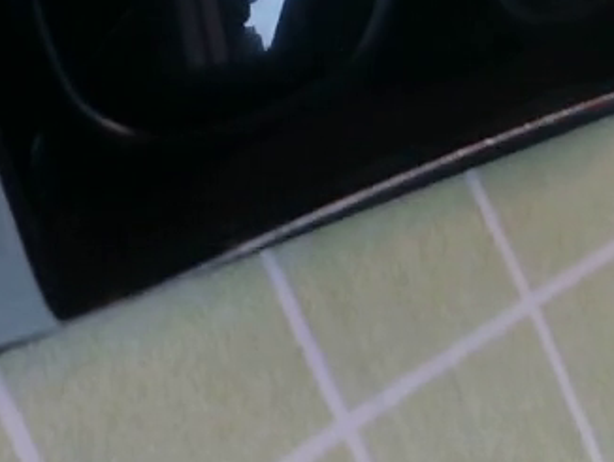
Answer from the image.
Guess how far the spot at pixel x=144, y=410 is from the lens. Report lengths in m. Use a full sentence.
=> The estimated depth of the spot at pixel x=144, y=410 from the camera is 0.160 metres.
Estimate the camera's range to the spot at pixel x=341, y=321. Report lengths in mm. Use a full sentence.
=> The z-distance from the camera to the spot at pixel x=341, y=321 is 178 millimetres.
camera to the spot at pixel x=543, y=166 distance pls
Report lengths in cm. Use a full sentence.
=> The spot at pixel x=543, y=166 appears at a camera distance of 20.9 centimetres.
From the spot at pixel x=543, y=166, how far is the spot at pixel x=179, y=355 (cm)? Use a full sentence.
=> The Euclidean distance from the spot at pixel x=543, y=166 to the spot at pixel x=179, y=355 measures 8.2 centimetres.
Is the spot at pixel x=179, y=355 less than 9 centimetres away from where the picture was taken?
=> No
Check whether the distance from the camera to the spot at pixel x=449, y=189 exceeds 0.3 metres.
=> No
